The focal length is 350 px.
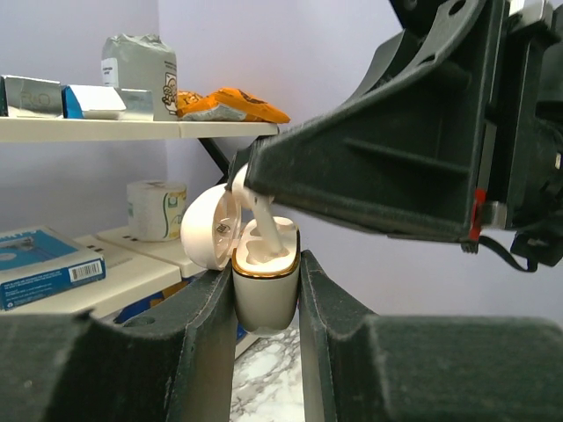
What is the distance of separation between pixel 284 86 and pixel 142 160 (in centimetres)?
36.4

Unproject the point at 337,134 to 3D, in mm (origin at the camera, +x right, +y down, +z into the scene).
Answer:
(18, -28, 118)

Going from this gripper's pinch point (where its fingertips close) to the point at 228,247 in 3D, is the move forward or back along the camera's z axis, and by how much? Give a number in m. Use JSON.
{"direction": "back", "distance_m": 0.029}

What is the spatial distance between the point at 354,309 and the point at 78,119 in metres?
0.366

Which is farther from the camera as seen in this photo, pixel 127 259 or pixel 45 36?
pixel 45 36

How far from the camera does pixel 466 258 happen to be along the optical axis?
0.629 meters

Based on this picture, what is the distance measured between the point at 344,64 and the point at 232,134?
0.278 metres

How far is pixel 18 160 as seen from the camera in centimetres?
57.9

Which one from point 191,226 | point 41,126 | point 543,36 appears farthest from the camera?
point 41,126

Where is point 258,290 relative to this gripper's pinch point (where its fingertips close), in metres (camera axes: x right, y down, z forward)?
(-0.002, 0.005, -0.040)

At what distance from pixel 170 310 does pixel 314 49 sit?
686 mm

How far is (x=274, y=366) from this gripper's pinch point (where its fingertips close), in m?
0.555

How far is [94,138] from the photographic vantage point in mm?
356

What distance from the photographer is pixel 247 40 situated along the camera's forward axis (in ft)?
2.371

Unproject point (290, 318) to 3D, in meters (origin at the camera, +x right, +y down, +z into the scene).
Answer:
(0.002, 0.036, 0.120)

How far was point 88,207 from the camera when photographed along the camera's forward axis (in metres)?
0.693

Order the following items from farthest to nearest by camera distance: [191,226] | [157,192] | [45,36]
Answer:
[45,36] → [157,192] → [191,226]

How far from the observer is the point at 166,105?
543 millimetres

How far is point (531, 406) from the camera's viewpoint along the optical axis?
0.029m

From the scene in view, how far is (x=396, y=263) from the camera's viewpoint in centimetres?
68.3

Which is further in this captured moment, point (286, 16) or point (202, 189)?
point (202, 189)

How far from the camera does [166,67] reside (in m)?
0.529

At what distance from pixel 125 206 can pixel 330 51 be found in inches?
21.36

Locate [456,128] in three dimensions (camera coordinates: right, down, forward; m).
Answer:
(0.067, -0.033, 0.132)

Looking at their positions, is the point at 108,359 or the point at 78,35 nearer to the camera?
the point at 108,359

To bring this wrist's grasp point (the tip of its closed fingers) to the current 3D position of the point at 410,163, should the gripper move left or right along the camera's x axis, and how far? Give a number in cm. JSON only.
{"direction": "right", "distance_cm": 5.2}

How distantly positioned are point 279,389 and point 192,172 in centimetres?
51.5
